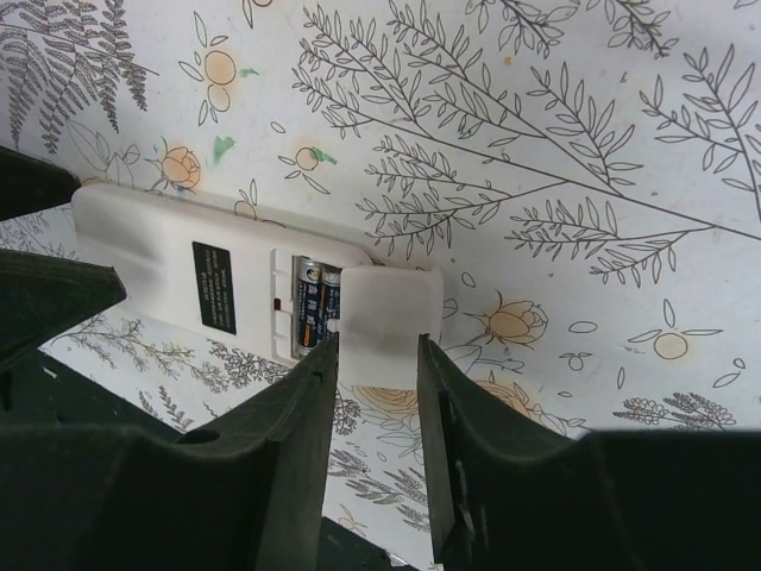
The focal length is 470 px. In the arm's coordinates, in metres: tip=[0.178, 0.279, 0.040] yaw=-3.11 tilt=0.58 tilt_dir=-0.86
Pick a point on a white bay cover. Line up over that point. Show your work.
White bay cover: pixel (387, 303)
Spot straight below the gripper: (390, 332)
Offset right in the image ≈ -0.002 m
Offset up in the image ≈ 0.011 m
Image right, in the arm's axes = (cos(yaw), sin(yaw)) = (cos(-3.11), sin(-3.11)) = (-1.000, -0.032)
Image up, in the arm's axes = (-sin(yaw), cos(yaw)) = (0.032, -1.000)
Move = offset right × image right + offset up × image up = -0.002 × (-1.000, -0.032) + 0.011 × (0.032, -1.000) = (0.002, -0.011) m
Target = tip + move = (0.178, 0.279) + (0.002, -0.011) = (0.180, 0.268) m
Distance to move = √(0.002² + (-0.011)²) = 0.011 m
Already lined up (within 0.02 m)? 0.011 < 0.02, so yes
